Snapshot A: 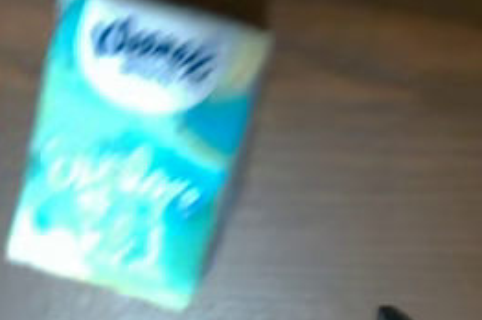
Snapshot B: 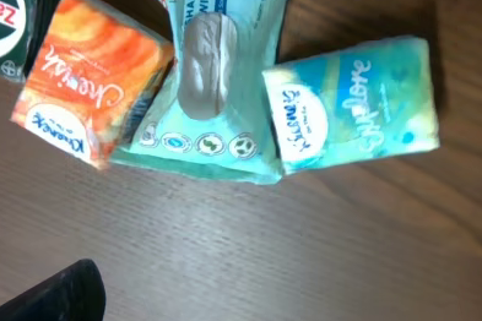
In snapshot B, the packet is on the right.
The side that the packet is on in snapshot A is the left.
